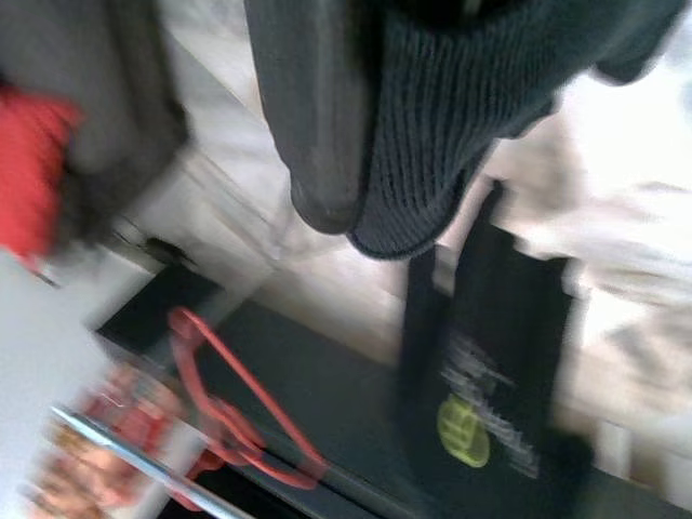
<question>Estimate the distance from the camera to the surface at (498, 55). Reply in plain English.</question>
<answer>Close to 7.4 cm.</answer>
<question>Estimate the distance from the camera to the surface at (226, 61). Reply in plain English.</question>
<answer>Close to 106.6 cm.</answer>
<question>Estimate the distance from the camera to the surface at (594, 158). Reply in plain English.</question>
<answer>Close to 84.5 cm.</answer>
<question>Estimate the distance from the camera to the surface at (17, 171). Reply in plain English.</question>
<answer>Close to 90.9 cm.</answer>
